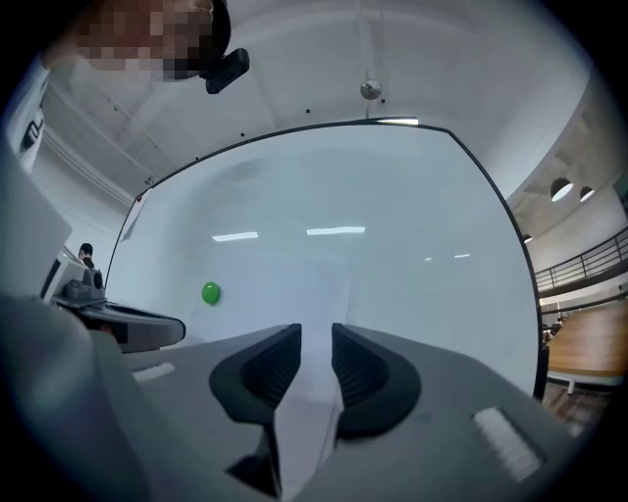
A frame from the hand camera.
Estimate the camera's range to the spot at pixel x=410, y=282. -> 0.149 meters
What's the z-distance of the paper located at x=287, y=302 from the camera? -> 0.161 meters
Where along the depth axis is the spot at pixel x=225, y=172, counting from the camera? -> 0.288 meters
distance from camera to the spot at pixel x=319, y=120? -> 1.637 meters
